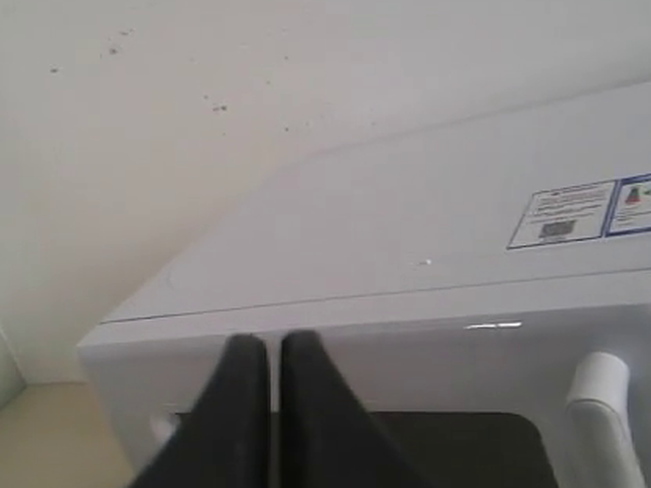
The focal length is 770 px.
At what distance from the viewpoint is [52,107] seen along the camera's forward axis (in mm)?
879

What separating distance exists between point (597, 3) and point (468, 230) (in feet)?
0.832

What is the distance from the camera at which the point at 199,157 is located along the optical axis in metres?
0.813

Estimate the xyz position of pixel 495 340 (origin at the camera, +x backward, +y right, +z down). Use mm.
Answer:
(-354, 75, 42)

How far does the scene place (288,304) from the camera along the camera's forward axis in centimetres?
43.9

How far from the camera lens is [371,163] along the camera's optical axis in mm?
637

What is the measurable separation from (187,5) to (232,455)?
0.710m

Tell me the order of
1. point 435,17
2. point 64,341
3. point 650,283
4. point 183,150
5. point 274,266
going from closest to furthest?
point 650,283 < point 274,266 < point 435,17 < point 183,150 < point 64,341

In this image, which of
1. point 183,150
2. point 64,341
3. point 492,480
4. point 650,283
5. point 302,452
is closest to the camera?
point 302,452

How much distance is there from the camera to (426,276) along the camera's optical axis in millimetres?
405

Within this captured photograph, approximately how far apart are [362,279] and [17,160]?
0.674 m

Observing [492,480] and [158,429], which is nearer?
[492,480]

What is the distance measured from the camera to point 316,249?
497mm

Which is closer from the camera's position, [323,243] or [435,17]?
[323,243]

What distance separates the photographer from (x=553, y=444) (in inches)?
14.41

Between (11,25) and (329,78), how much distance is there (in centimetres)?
40.4

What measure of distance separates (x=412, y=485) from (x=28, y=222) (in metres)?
1.007

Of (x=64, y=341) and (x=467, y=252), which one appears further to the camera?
(x=64, y=341)

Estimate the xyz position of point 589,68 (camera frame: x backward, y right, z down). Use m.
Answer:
(-0.604, 0.203, -0.136)

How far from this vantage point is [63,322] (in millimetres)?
1069

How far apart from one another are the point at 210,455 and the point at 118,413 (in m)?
0.463

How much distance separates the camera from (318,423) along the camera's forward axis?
0.090m

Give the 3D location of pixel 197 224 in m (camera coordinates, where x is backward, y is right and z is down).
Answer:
(-0.859, -0.143, -0.022)
